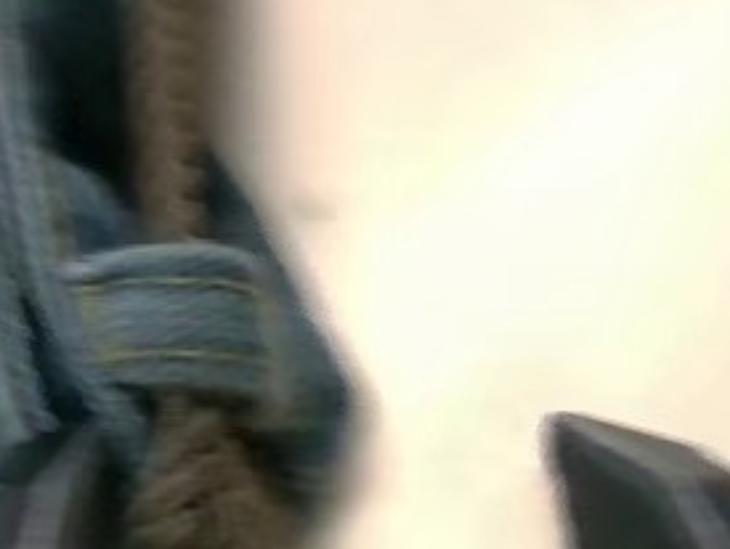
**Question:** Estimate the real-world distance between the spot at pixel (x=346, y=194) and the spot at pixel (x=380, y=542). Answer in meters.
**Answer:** It's about 0.044 m.

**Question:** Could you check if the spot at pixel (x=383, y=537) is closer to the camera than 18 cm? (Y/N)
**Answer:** Y

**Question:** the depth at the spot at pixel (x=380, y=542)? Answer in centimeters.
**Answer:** About 11.2 cm.

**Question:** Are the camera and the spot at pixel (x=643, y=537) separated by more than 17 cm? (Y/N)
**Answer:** N

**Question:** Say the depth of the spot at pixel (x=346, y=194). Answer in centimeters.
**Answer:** About 13.3 cm from the camera.

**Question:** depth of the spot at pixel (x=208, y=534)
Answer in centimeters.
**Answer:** Its depth is about 8.8 cm.

